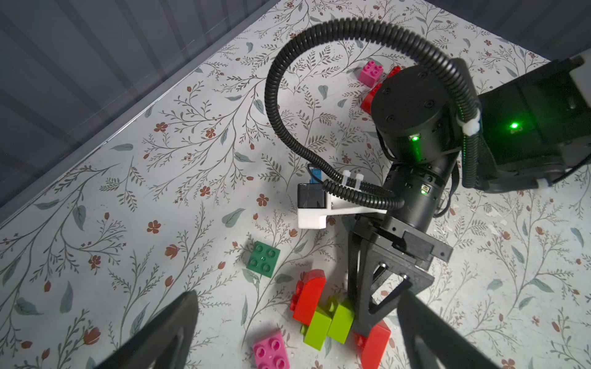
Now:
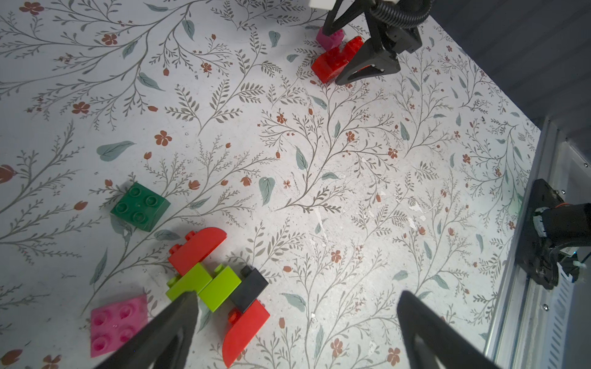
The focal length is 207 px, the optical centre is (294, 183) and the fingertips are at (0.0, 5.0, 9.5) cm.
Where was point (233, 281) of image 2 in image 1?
[347, 316]
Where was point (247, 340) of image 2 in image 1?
[380, 357]
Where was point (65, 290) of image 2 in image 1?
[227, 331]
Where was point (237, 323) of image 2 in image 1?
[366, 346]
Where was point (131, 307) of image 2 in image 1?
[278, 340]
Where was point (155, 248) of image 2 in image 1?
[278, 290]
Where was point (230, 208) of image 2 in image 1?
[324, 246]
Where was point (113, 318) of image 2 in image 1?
[268, 350]
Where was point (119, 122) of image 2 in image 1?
[230, 195]
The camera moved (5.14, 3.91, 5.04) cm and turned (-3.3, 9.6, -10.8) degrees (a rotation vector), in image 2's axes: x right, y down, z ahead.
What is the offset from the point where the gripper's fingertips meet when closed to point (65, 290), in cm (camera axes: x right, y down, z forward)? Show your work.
Match in image 1: (227, 331)
Lens distortion: small
With the camera's turn undone = (227, 331) rotated by (3.3, -9.6, 10.8) degrees = (162, 306)
Shift in x = 162 − 65 = 97 px
Pixels from centre = 162 − 294 = -132 px
Depth = (focal length × move right − pixels from centre × move ahead) ÷ shift = (207 × 5.14 − (-132) × 5.04) ÷ 97 = (1063.98 − (-665.28)) ÷ 97 = 1729.26 ÷ 97 = 17.8 cm
Right of the camera ≈ -19.9 cm
Down from the camera ≈ 8.6 cm
From the fingertips = (right, down, depth) − fingertips = (-19.9, 8.6, 17.8) − (0.0, 5.0, 9.5) = (-19.9, 3.6, 8.3) cm
Would closing now pinch that exact spot? no
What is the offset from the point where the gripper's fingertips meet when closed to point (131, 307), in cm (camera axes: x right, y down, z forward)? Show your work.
Match in image 1: (278, 340)
Lens distortion: small
With the camera's turn undone = (278, 340) rotated by (3.3, -9.6, 10.8) degrees = (216, 319)
Shift in x = 216 − 131 = 85 px
Pixels from centre = 216 − 294 = -78 px
Depth = (focal length × move right − pixels from centre × move ahead) ÷ shift = (207 × 5.14 − (-78) × 5.04) ÷ 85 = (1063.98 − (-393.12)) ÷ 85 = 1457.1 ÷ 85 = 17.1 cm
Right of the camera ≈ -13.6 cm
Down from the camera ≈ 9.6 cm
From the fingertips = (right, down, depth) − fingertips = (-13.6, 9.6, 17.1) − (0.0, 5.0, 9.5) = (-13.6, 4.6, 7.6) cm
Would closing now pinch that exact spot? no
